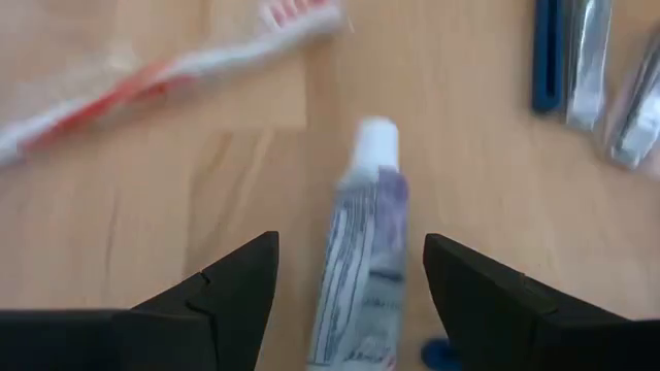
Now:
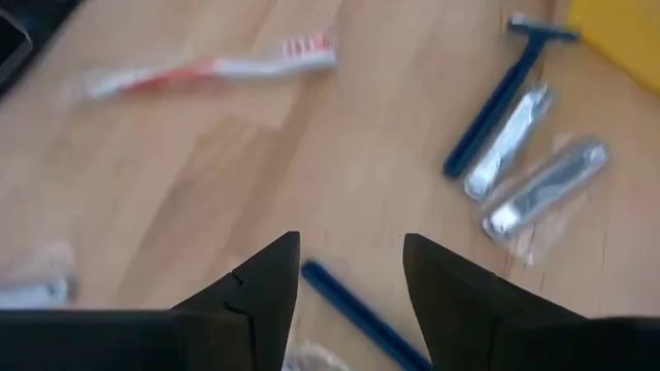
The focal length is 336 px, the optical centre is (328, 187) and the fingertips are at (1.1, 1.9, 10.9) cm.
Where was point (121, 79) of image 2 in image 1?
[25, 130]
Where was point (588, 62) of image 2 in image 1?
out of view
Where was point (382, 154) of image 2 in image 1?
[452, 113]
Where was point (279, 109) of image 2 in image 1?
[293, 99]
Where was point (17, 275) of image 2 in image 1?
out of view
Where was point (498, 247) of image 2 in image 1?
[637, 175]
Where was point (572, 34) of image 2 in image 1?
out of view
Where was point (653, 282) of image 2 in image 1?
out of view
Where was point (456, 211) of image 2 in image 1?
[569, 149]
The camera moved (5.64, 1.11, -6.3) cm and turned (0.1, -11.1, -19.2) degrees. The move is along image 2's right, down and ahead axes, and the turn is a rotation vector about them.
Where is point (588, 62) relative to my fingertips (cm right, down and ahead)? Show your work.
Match in image 1: out of view, so can't triangulate
Depth ≈ 20.5 cm
Right of the camera ≈ 16.1 cm
Down from the camera ≈ -7.7 cm
From the fingertips = (right, down, depth) − fingertips = (16.1, -7.7, 20.5) − (1.1, 1.9, 10.9) = (15.0, -9.6, 9.6) cm
Between the fingers? no
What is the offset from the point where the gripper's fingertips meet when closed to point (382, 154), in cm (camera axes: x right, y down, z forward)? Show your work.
Match in image 1: (452, 113)
Lens distortion: small
Corrected for the turn = (452, 113) rotated by (-0.1, 11.1, 19.2) degrees = (552, 167)
Shift in x = 552 − 382 = 170 px
Pixels from centre = 552 − 328 = 224 px
Depth = (focal length × move right − pixels from centre × move ahead) ÷ shift = (336 × 5.64 − 224 × (-6.3)) ÷ 170 = (1895.04 − (-1411.2)) ÷ 170 = 3306.24 ÷ 170 = 19.4 cm
Right of the camera = (x − centre x) × depth ÷ focal length = (382 − 328) × 19.4 ÷ 336 = 3.1 cm
Down from the camera = (y − centre y) × depth ÷ focal length = (154 − 187) × 19.4 ÷ 336 = -1.9 cm
From the fingertips = (right, down, depth) − fingertips = (3.1, -1.9, 19.4) − (1.1, 1.9, 10.9) = (2.0, -3.8, 8.5) cm
Between the fingers? no
